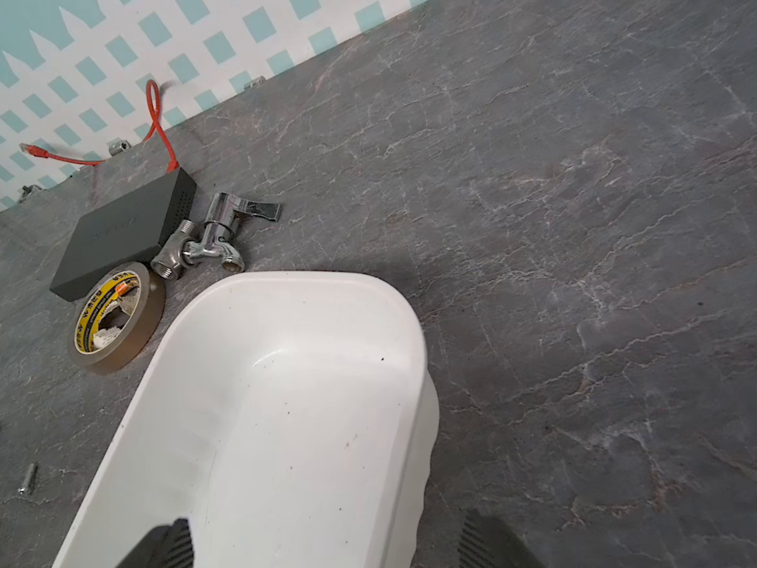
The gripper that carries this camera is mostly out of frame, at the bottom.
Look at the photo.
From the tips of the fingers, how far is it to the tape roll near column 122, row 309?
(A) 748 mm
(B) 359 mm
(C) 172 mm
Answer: (B)
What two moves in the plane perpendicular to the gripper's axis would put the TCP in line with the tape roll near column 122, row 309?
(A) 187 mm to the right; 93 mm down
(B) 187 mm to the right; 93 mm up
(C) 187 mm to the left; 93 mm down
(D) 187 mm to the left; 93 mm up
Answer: (C)
